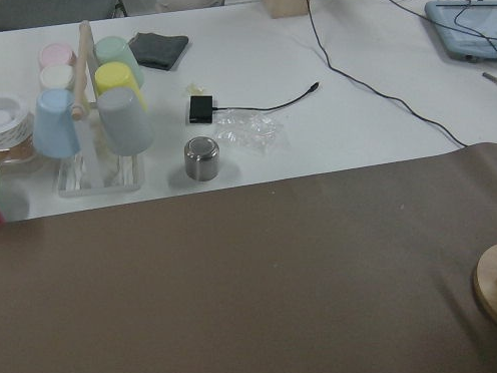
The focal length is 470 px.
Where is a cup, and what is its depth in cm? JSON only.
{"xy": [55, 134], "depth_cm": 64.5}
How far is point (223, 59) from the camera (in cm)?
99.6
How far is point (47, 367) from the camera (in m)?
0.46
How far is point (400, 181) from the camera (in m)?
0.61
